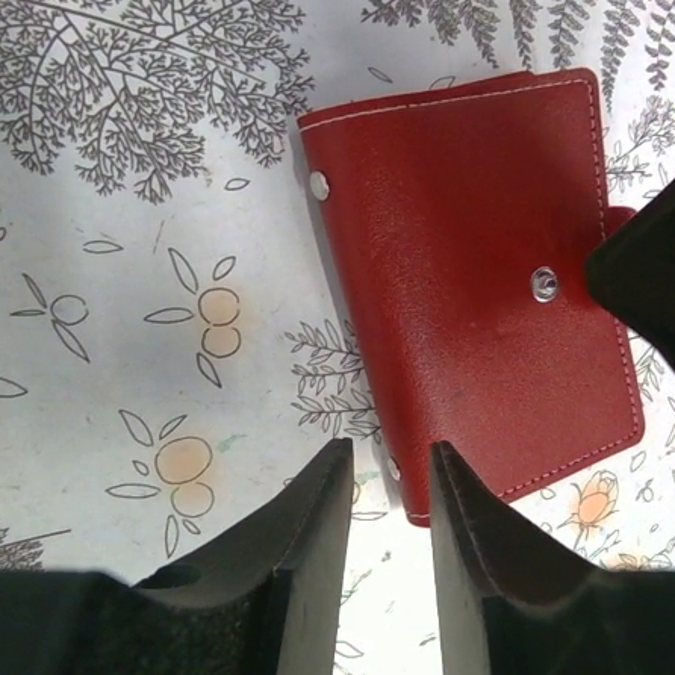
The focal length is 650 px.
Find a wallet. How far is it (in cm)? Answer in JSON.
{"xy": [457, 180], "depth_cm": 15.5}
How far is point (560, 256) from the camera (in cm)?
17.1
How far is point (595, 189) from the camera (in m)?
0.172
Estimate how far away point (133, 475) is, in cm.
14.7
